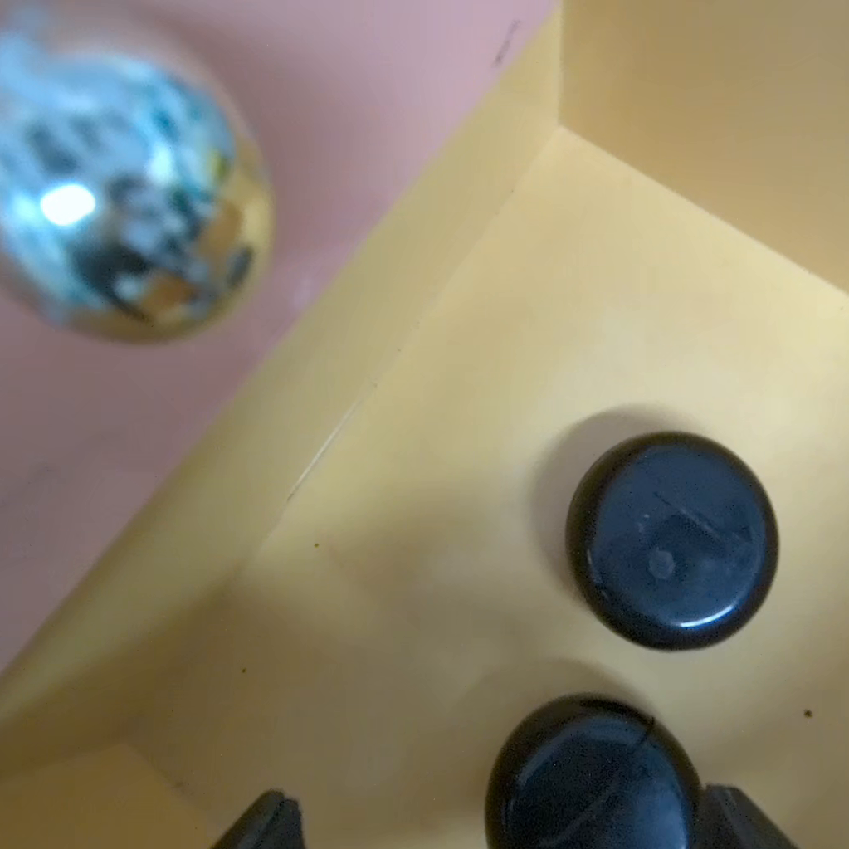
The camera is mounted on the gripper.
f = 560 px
up or down, tool frame, gripper line to the black earphone case at pixel (597, 828), how far
(in cm) Leave out the unit. Positive means down.

2.5

For alignment with the black earphone case at pixel (597, 828), what lateral step should the arm take, in cm? Leave out the unit. Positive means right.

2.1

If I'm looking through this camera, how far away is the black earphone case at pixel (597, 828), in cm? Leave out the unit.

11.9

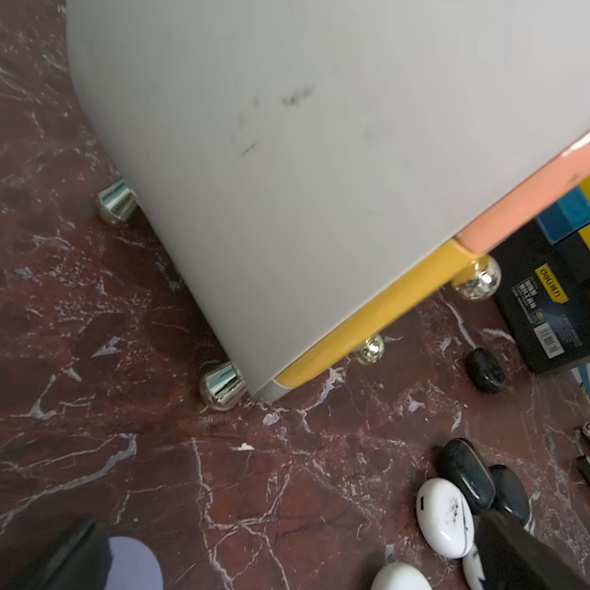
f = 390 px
up or down, tool frame, gripper line to the purple case at pixel (134, 589), how far
(in cm) Leave out the unit. Use signs: + is down.

6.8

For alignment with the purple case at pixel (134, 589), what lateral step should the arm take, in cm? Leave out the unit. Count right as positive.

-6.1

If I'm looking through this camera, how far away is the purple case at pixel (134, 589), in cm? Leave out the unit.

14.9

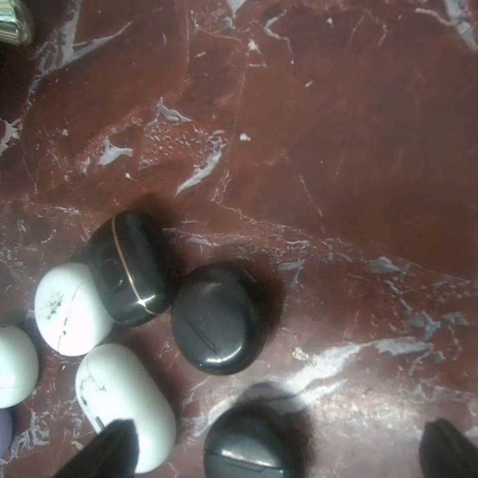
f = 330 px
up or down, tool frame, gripper line to the table black case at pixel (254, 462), how far
(in cm) Leave out the unit. Positive means down.

5.5

For alignment with the table black case, what lateral step should the arm take, in cm? Leave out the unit. Positive means right.

-1.0

If I'm looking through this camera, how far away is the table black case, in cm? Leave out the unit.

14.5

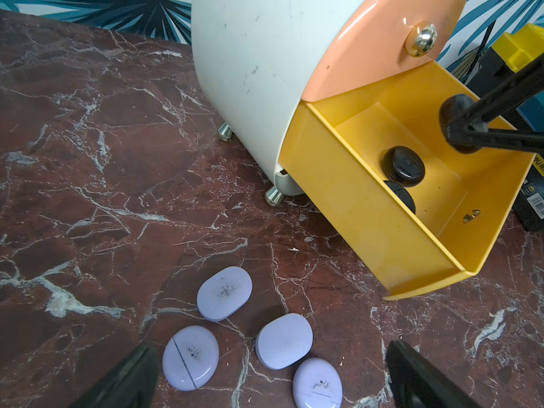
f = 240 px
up or down, tool frame, gripper line to the peach drawer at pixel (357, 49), how far
(in cm) Leave out the unit. Count down as positive.

-10.9

For alignment with the peach drawer, what lateral step should the arm take, in cm? Leave out the unit. Count right as positive.

6.0

If I'm looking through this camera, how far away is the peach drawer, in cm? Leave out the unit.

17.0

